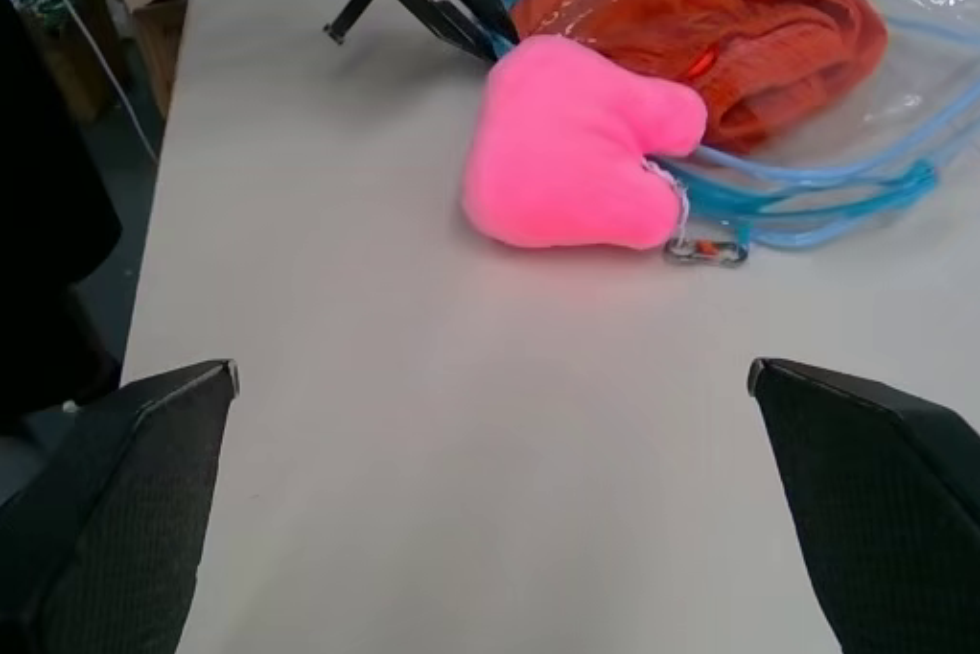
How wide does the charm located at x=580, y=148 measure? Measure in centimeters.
7.6cm
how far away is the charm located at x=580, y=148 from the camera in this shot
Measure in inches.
11.7in
